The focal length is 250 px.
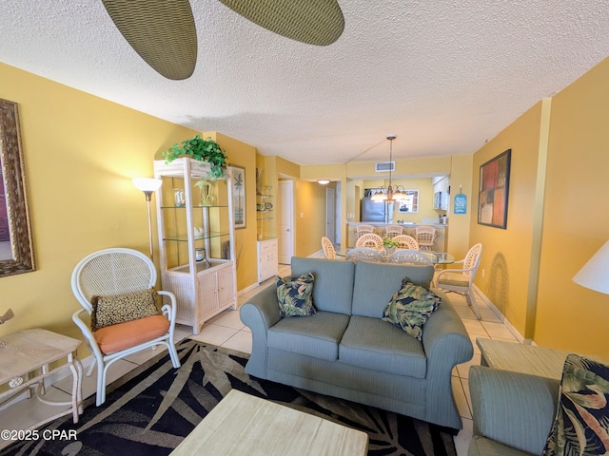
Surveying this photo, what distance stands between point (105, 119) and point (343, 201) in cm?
437

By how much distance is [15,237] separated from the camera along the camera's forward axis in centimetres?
182

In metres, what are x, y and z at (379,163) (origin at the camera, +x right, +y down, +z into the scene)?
(1.57, -1.35, 5.36)

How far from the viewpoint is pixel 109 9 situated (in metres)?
0.83

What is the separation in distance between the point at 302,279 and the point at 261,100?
5.58 feet

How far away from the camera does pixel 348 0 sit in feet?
4.02

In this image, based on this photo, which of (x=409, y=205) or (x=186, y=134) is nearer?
(x=186, y=134)

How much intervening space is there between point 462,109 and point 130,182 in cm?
345

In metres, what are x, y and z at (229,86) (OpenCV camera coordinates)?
(-0.62, -1.17, 2.10)

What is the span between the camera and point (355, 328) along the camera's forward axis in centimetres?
198

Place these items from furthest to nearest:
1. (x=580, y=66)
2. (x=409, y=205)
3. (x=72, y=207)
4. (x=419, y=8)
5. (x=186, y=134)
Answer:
1. (x=409, y=205)
2. (x=186, y=134)
3. (x=72, y=207)
4. (x=580, y=66)
5. (x=419, y=8)

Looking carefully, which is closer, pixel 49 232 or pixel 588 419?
pixel 588 419

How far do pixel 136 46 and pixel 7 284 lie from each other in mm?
1980

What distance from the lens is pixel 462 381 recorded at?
202 centimetres

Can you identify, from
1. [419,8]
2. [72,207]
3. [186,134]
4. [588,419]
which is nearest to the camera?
[588,419]

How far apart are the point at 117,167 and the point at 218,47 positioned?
5.38 feet

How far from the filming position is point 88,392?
193 centimetres

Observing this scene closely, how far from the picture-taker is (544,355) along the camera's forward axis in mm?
1407

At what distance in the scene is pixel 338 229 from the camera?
28.6 feet

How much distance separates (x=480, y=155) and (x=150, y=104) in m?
4.80

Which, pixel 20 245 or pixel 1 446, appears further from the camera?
pixel 20 245

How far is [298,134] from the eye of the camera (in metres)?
3.46

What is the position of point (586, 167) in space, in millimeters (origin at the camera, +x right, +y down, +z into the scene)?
(2050, -439, 1853)
